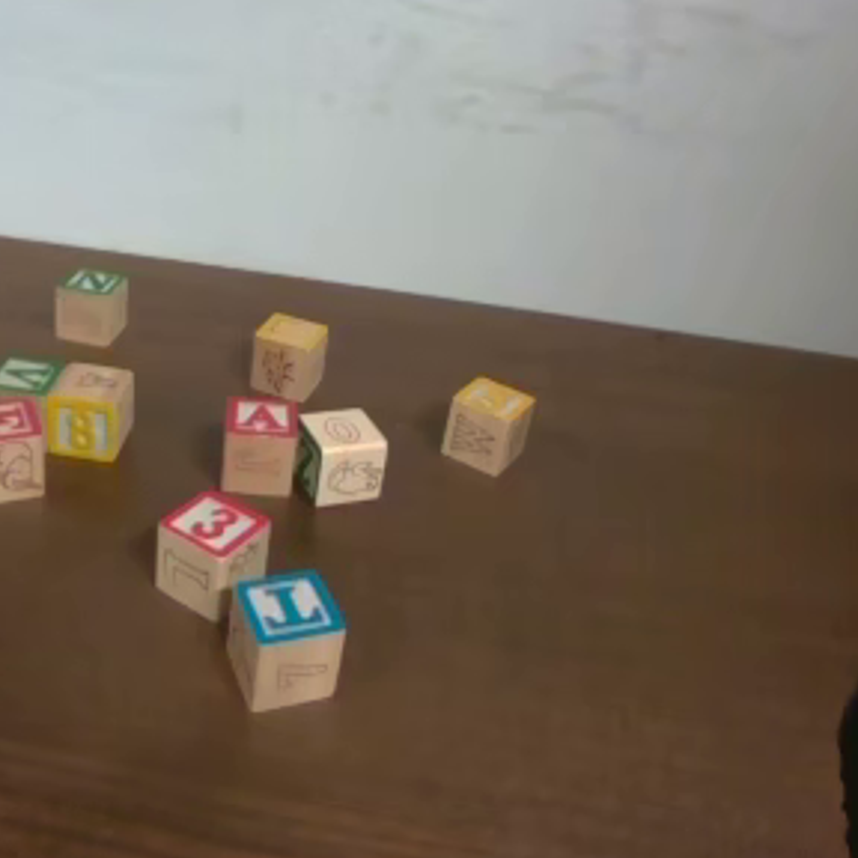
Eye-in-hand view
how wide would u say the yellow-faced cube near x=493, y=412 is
Best guess: 3.8 centimetres.
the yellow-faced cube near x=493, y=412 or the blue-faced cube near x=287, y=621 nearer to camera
The blue-faced cube is nearer.
